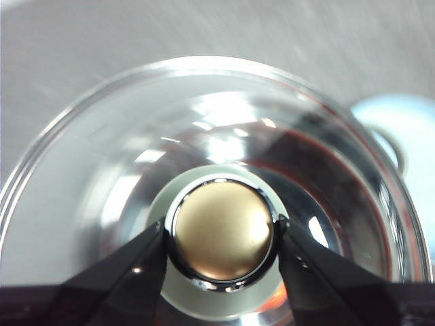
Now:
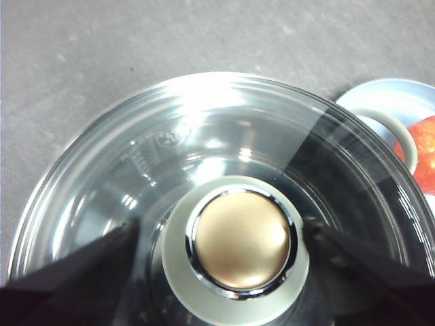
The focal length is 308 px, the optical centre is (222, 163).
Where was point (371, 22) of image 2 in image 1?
[379, 59]
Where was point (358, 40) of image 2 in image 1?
[367, 75]
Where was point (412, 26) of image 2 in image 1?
[417, 62]
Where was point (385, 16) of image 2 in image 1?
[392, 54]
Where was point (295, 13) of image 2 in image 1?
[310, 52]
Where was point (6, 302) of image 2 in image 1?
on the gripper
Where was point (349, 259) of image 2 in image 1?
on the gripper
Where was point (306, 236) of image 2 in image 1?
on the gripper
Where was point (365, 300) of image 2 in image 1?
on the gripper
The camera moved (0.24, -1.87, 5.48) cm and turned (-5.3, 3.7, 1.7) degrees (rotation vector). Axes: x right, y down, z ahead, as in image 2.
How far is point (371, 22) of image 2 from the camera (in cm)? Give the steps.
Match in image 1: (379, 59)
Lens distortion: small
With the camera's turn undone = (379, 59) rotated by (5.3, -3.7, -1.7) degrees = (356, 25)
Parallax in x = 356 − 371 = -15 px
Pixels from centre = 356 − 222 = 134 px
Depth = (focal length × move right − pixels from centre × move ahead) / parallax = (308 × 0.24 − 134 × 5.48) / (-15) = (73.92 − 734.32) / (-15) = -660.4 / (-15) = 44.0 cm
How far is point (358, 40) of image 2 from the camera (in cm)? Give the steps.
Match in image 1: (367, 75)
Lens distortion: small
With the camera's turn undone = (367, 75) rotated by (5.3, -3.7, -1.7) degrees = (344, 42)
Parallax in x = 344 − 358 = -14 px
Pixels from centre = 344 − 222 = 122 px
Depth = (focal length × move right − pixels from centre × move ahead) / parallax = (308 × 0.24 − 122 × 5.48) / (-14) = (73.92 − 668.56) / (-14) = -594.64 / (-14) = 42.5 cm
